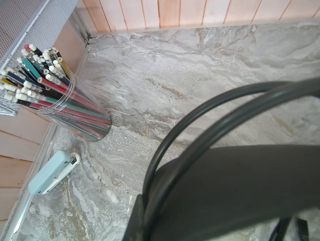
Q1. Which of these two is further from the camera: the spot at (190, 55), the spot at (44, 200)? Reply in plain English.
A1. Looks like the spot at (190, 55).

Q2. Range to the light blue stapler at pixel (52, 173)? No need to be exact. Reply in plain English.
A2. I'd say 249 mm.

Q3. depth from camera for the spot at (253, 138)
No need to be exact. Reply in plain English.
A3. 289 mm from the camera.

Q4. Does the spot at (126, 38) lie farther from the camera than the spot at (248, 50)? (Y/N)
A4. Y.

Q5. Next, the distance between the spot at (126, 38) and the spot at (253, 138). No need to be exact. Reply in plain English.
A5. Just about 443 mm.

